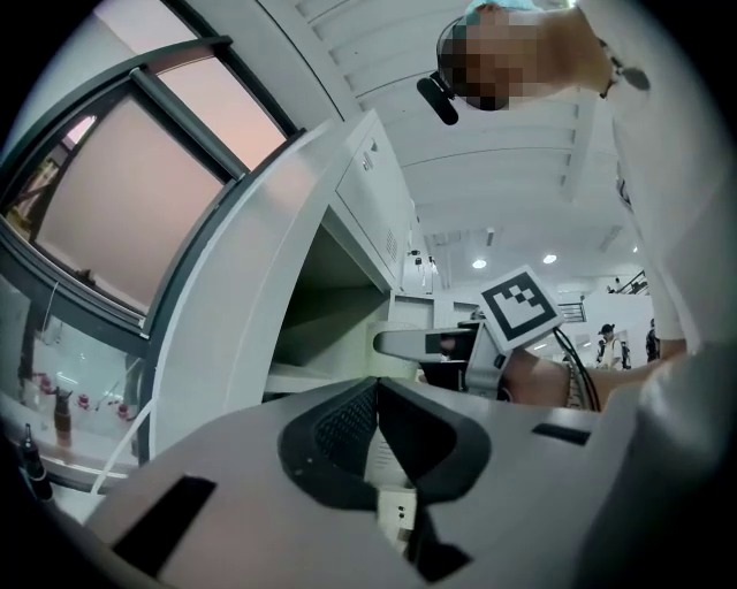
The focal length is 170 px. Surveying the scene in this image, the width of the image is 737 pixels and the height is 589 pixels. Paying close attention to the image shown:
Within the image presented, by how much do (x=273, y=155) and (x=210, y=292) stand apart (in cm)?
103.7

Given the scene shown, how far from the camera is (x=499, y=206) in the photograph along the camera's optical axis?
1461 millimetres

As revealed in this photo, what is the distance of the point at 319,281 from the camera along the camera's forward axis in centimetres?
46.8

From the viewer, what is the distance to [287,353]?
47.5cm

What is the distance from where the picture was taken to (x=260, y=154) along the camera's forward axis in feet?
2.515

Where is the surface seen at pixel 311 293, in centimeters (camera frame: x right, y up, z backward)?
(-18.6, 0.1, -53.9)

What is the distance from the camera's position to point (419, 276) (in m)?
0.683

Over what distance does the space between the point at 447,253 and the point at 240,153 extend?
5.708 meters

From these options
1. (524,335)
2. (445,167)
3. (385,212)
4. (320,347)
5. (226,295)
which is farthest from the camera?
(445,167)

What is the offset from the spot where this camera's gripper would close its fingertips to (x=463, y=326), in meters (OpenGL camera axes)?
(0.079, 0.023, -0.041)

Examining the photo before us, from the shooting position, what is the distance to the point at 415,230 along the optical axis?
0.646 metres

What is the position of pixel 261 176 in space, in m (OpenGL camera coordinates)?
(-0.543, 0.593, -0.696)

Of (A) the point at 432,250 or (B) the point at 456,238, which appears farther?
(A) the point at 432,250

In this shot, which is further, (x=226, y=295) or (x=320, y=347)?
(x=320, y=347)

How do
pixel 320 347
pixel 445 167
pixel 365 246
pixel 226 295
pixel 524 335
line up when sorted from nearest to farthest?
pixel 524 335, pixel 226 295, pixel 365 246, pixel 320 347, pixel 445 167

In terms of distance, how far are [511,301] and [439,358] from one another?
0.084 m

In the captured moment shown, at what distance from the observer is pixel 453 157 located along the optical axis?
4.031 ft

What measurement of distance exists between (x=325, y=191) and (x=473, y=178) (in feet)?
6.104

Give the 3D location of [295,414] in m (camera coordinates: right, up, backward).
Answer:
(-0.032, -0.052, -0.063)

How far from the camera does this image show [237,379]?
99 millimetres

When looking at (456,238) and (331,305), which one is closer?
(331,305)

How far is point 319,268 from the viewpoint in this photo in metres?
0.391

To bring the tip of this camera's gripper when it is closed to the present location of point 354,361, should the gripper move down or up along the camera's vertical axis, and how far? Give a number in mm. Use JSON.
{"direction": "down", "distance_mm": 100}

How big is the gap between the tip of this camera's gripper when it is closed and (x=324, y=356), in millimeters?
347

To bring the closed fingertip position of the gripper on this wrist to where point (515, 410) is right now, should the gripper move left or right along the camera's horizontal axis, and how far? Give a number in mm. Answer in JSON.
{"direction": "right", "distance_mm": 56}

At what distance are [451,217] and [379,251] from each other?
5.690 ft

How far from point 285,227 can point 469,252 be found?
6.085 m
